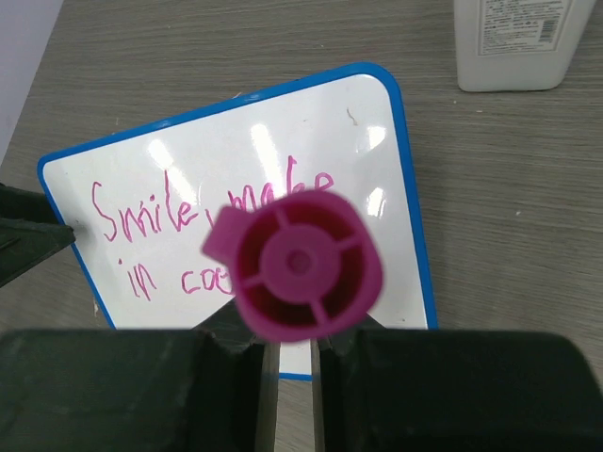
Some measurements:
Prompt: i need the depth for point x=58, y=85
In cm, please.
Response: 56

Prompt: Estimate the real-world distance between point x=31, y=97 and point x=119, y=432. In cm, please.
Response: 74

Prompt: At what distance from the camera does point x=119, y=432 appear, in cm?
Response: 3

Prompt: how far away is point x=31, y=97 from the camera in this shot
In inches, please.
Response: 23

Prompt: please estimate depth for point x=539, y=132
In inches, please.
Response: 11

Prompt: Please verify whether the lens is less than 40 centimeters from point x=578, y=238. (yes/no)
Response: yes

